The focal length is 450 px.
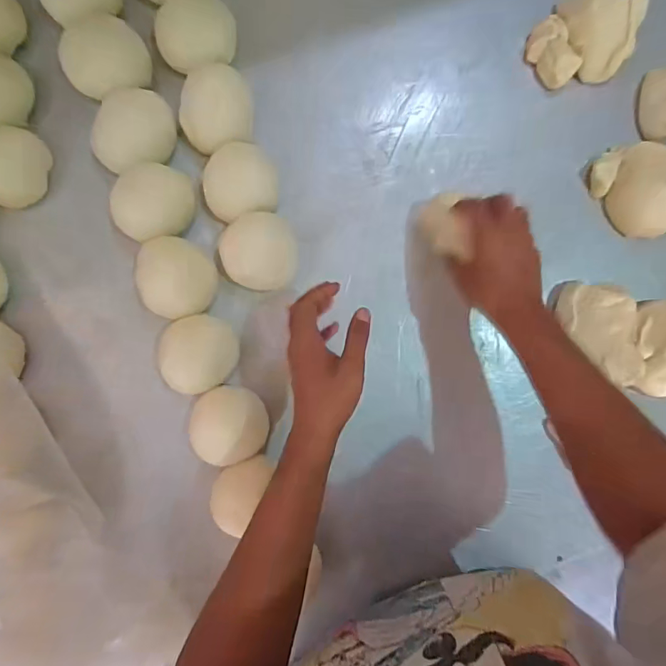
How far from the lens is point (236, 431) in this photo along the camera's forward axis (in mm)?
510

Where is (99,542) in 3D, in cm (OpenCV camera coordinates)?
(-27.9, 25.1, 53.2)

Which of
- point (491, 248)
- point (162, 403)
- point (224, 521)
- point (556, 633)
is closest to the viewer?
point (556, 633)

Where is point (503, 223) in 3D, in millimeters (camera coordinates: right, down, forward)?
(175, -112, 458)

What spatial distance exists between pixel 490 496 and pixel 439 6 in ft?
2.032

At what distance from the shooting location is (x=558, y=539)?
548 millimetres

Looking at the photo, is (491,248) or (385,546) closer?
(491,248)

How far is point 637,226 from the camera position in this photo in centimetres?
56.1

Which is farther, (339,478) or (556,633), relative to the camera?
(339,478)

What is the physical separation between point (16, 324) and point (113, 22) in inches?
14.95

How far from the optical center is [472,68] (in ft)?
1.901

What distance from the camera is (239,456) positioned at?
0.512m

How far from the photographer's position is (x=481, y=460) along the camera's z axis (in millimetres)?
563

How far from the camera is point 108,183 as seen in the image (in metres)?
0.531

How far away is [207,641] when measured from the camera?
1.149ft

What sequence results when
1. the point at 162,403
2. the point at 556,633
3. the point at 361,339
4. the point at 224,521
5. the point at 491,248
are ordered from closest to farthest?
1. the point at 556,633
2. the point at 361,339
3. the point at 491,248
4. the point at 224,521
5. the point at 162,403

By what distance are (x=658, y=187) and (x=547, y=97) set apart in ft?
0.588

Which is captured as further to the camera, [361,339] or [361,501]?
[361,501]

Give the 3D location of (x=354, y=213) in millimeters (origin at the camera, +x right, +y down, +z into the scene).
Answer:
(27, -152, 569)

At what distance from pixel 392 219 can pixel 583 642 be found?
17.82 inches

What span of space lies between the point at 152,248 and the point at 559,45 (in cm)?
55.5

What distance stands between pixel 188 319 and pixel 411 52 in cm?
43.6

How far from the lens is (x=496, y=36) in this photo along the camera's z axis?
0.574 m
